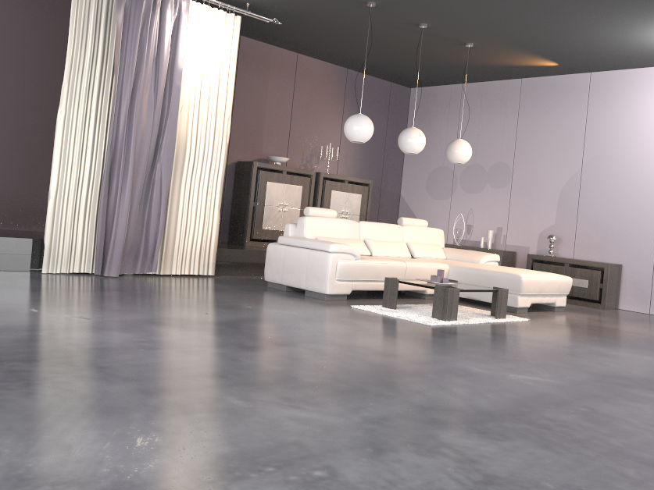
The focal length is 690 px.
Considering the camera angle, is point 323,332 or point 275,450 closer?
point 275,450

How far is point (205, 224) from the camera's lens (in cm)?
734

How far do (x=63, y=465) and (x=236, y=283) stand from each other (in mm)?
5106

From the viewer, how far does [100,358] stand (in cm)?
323

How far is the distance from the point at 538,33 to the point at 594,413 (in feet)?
17.7

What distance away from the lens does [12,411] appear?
2346 mm

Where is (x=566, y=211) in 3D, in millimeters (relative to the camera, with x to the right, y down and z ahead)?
(3150, -454, 9249)

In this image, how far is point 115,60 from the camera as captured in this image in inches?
245

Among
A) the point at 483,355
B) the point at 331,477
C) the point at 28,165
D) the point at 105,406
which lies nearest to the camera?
the point at 331,477

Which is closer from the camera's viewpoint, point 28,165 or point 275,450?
point 275,450

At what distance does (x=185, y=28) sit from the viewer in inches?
265

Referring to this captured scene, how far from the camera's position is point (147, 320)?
172 inches

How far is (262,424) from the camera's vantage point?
2.52m

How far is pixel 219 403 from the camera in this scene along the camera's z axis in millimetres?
2718

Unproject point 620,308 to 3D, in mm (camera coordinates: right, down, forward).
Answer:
(3603, 774, 8714)

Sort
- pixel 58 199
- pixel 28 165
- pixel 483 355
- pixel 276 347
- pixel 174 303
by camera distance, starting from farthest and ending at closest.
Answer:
pixel 28 165, pixel 58 199, pixel 174 303, pixel 483 355, pixel 276 347

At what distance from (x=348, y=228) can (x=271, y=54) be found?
3099 mm

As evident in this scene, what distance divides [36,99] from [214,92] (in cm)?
186

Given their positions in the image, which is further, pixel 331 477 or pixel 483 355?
pixel 483 355

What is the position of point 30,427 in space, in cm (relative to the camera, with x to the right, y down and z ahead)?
(-95, 58, 222)

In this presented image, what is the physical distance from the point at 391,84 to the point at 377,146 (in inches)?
40.7

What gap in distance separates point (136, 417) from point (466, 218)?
843cm

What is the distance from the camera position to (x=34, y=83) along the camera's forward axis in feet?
23.1
